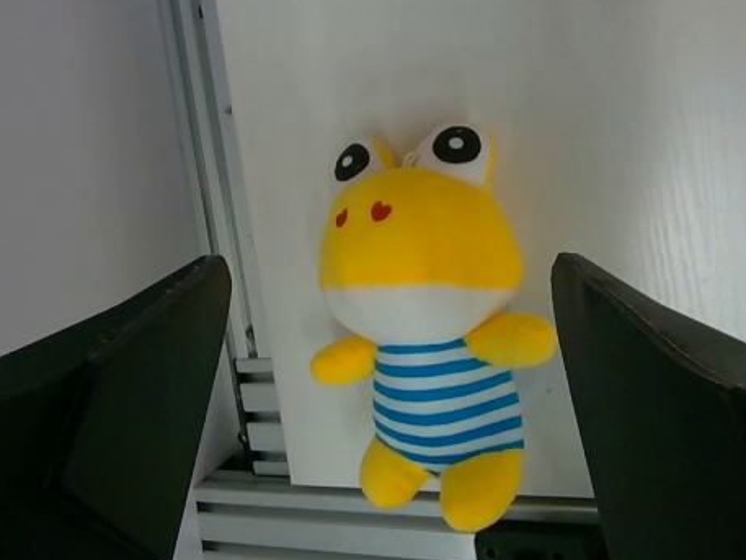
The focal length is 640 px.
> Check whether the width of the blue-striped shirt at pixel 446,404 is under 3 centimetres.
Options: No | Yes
No
